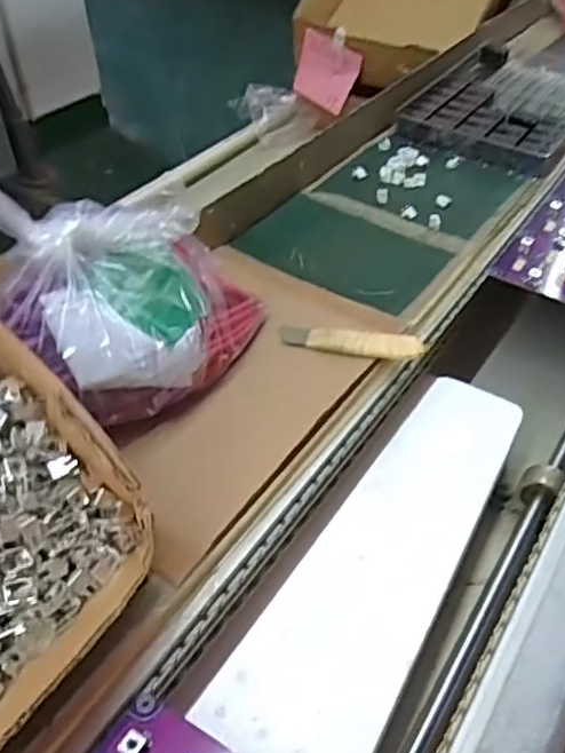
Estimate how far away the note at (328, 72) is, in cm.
94.8
